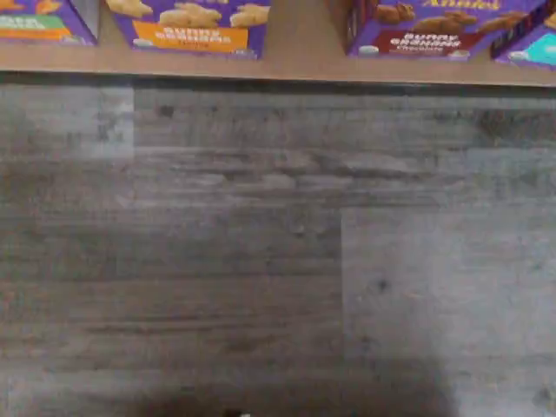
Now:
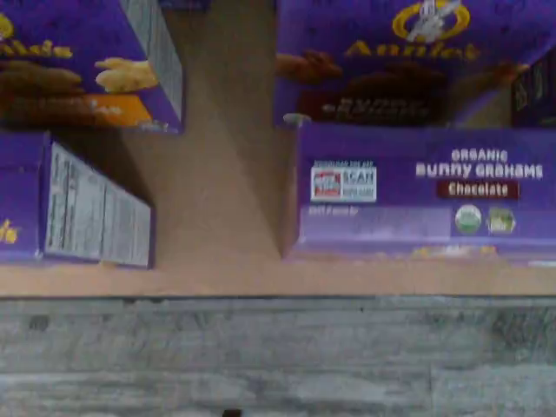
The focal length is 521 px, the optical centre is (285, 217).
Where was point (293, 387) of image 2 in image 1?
[344, 160]
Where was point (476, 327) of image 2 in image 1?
[468, 122]
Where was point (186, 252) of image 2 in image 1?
[282, 48]
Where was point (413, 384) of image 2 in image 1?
[425, 159]
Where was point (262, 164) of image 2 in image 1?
out of view
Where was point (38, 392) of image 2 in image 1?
[168, 159]
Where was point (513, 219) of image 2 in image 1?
out of view
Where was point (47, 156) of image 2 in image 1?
out of view
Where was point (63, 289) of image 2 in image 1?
[201, 71]
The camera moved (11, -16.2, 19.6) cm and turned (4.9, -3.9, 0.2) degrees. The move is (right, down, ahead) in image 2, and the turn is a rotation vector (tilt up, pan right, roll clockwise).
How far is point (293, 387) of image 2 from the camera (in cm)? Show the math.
Match in image 1: (344, 160)
Lens distortion: small
Without the rotation = (344, 160) rotated by (-4.9, 3.9, -0.2) degrees = (380, 204)
Shift in y = 204 - 387 = -183 px
Pixels from centre = 204 - 217 = -13 px
Depth = (focal length · move down - pixels from centre · move ahead) / shift = (521 · (-16.2) - (-13) · 19.6) / (-183) = (-8440.2 - (-254.8)) / (-183) = -8185.4 / (-183) = 44.7 cm
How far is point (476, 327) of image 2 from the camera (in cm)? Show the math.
Match in image 1: (468, 122)
Lens distortion: small
Without the rotation = (468, 122) rotated by (-4.9, 3.9, -0.2) degrees = (506, 165)
Shift in y = 165 - 327 = -162 px
Pixels from centre = 165 - 217 = -52 px
Depth = (focal length · move down - pixels from centre · move ahead) / shift = (521 · (-16.2) - (-52) · 19.6) / (-162) = (-8440.2 - (-1019.2)) / (-162) = -7421 / (-162) = 45.8 cm
